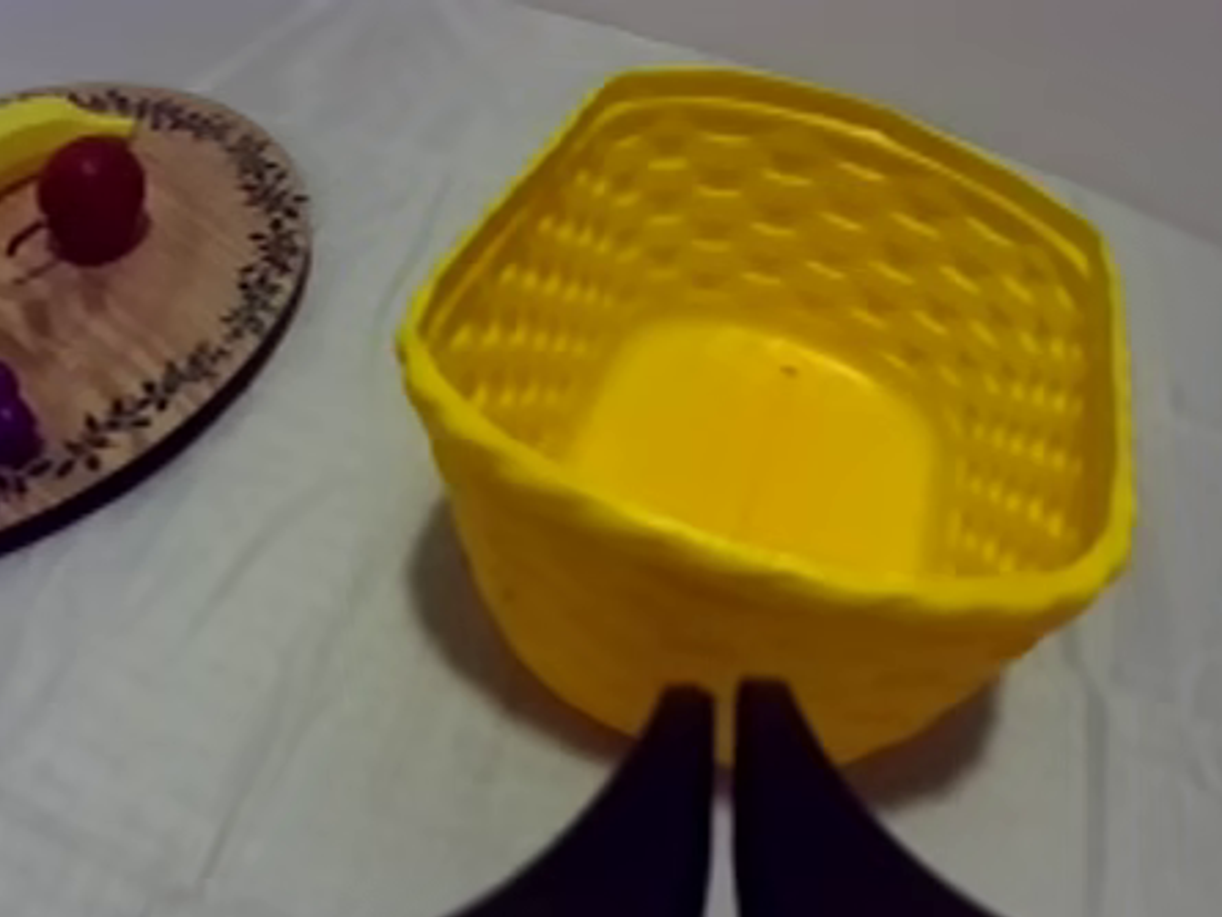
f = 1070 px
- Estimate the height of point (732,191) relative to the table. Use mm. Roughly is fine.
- 62 millimetres
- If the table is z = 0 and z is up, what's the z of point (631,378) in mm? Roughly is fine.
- 0 millimetres
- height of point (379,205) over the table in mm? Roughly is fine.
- 0 millimetres
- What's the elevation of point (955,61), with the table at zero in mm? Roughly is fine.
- 44 millimetres
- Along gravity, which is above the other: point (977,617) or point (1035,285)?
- point (977,617)
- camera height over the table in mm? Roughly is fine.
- 264 millimetres
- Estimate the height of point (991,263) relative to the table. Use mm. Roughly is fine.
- 72 millimetres
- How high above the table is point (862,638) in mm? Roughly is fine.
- 90 millimetres
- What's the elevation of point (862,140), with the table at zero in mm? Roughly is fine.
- 95 millimetres
